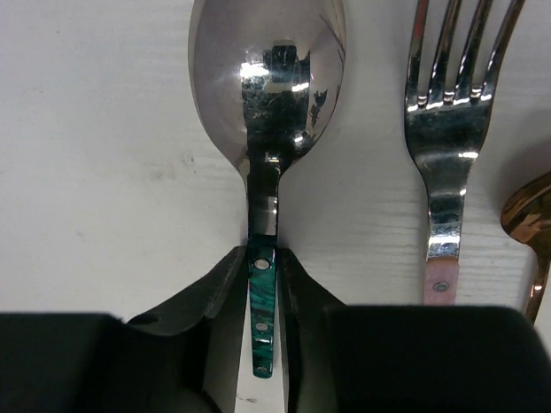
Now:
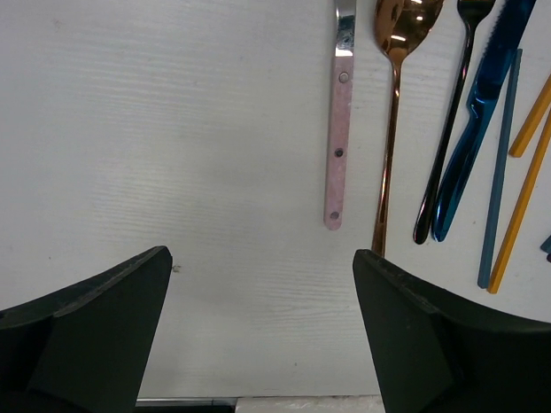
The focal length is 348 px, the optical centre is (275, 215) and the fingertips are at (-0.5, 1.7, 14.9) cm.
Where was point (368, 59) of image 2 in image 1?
[488, 246]
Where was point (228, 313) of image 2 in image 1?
out of view
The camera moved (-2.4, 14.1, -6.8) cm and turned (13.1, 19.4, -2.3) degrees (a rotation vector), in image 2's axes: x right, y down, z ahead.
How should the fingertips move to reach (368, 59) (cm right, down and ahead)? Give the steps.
Match in image 1: (488, 246)
Lens distortion: small
Corrected for the turn = (488, 246) rotated by (-13.1, -19.4, 2.3) degrees = (352, 326)
Shift in y = 326 - 59 = 267 px
Pixels from centre = 326 - 215 = 111 px
Depth = (focal length * move down - pixels from centre * move ahead) / shift = (348 * 14.1 - 111 * (-6.8)) / 267 = (4906.8 - (-754.8)) / 267 = 5661.6 / 267 = 21.2 cm
Right of the camera ≈ 5.8 cm
Down from the camera ≈ -9.6 cm
From the fingertips = (right, down, depth) - fingertips = (5.8, -9.6, 21.2) - (-0.5, 1.7, 14.9) = (6.3, -11.3, 6.3) cm
If I closed now, would that point be between the fingertips? no
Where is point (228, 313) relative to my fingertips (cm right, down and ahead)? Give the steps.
Match in image 1: out of view, so can't triangulate
Depth ≈ 27.6 cm
Right of the camera = (x - centre x) * depth / focal length = (228 - 275) * 27.6 / 348 = -3.7 cm
Down from the camera = (y - centre y) * depth / focal length = (313 - 215) * 27.6 / 348 = 7.8 cm
From the fingertips = (right, down, depth) - fingertips = (-3.7, 7.8, 27.6) - (-0.5, 1.7, 14.9) = (-3.2, 6.1, 12.7) cm
If I closed now, would that point be between the fingertips? no
